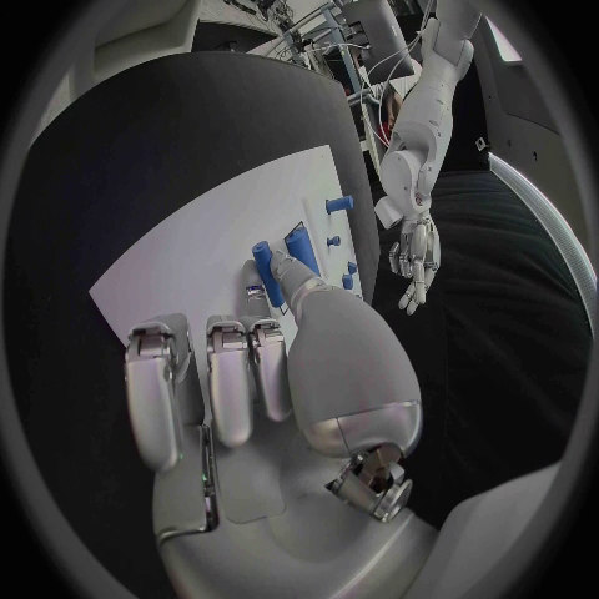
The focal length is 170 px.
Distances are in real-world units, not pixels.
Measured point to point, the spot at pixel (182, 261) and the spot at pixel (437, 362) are 86.4 centimeters apart.
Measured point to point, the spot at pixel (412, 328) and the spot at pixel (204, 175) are 90.5 centimeters apart.
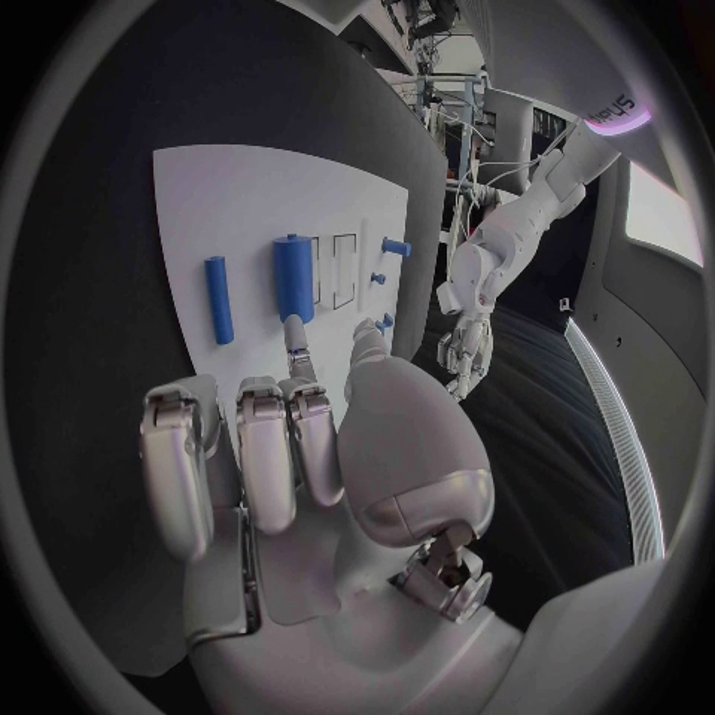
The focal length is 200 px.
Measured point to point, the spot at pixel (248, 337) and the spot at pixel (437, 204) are 60.8 centimeters apart.
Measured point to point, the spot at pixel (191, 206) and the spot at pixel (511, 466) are 114.1 centimeters apart.
